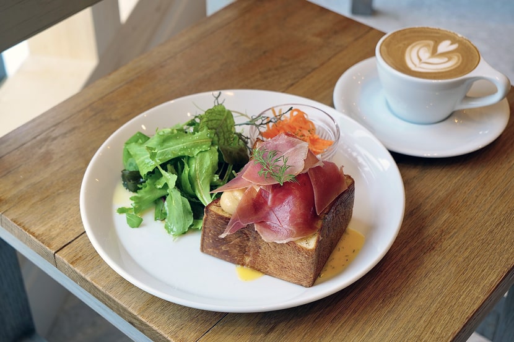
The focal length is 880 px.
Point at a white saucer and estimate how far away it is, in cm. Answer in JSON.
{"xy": [417, 136], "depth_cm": 79.8}
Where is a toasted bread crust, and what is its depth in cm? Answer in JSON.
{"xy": [277, 253], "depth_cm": 65.9}
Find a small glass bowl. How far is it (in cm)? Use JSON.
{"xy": [314, 116], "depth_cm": 77.8}
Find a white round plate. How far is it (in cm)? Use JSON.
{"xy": [211, 273], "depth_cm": 67.1}
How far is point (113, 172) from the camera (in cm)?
74.0
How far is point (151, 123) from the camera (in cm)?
78.0
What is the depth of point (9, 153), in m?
0.79
